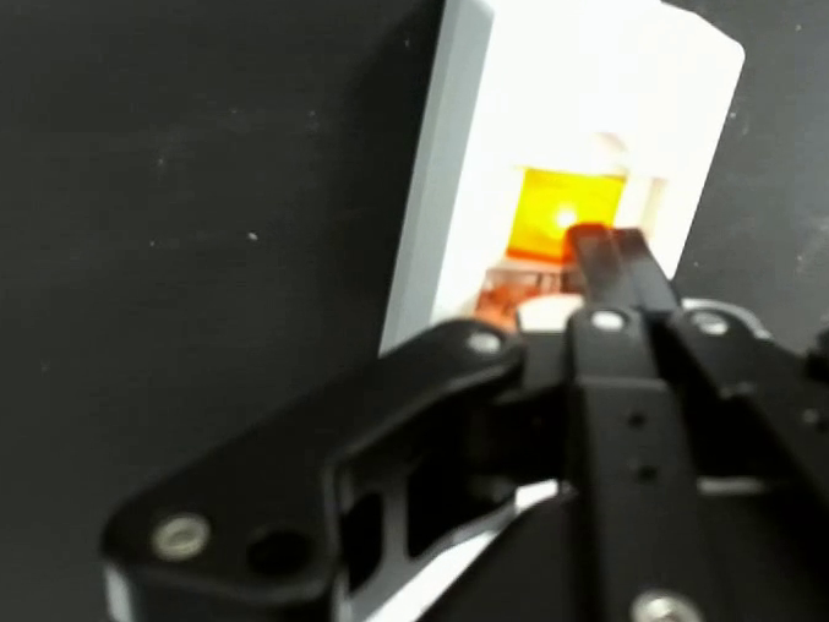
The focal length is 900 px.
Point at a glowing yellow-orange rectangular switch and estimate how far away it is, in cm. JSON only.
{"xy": [554, 203], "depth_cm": 17.6}
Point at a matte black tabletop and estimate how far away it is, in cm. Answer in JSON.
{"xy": [27, 108], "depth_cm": 18.1}
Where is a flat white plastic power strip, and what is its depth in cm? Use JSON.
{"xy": [588, 77], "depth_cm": 16.5}
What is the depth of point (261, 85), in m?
0.19
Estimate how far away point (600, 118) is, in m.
0.17
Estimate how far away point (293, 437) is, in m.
0.10
